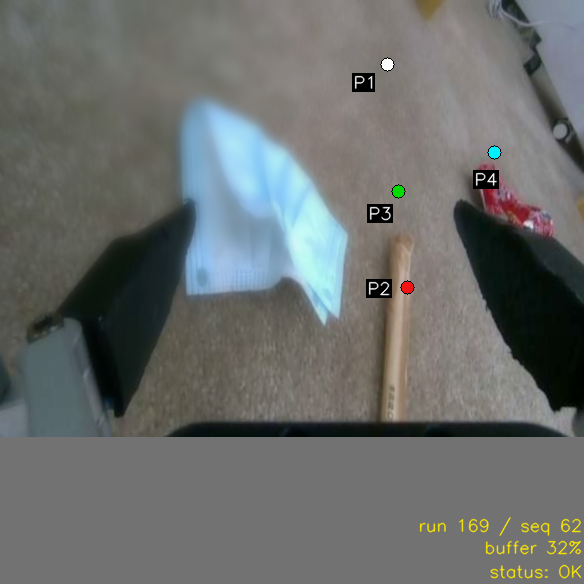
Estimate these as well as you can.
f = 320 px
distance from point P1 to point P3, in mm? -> 167 millimeters.
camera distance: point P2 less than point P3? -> Yes.
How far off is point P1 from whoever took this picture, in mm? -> 431 millimeters.
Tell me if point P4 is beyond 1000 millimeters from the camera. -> No.
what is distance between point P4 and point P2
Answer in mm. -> 460 millimeters.
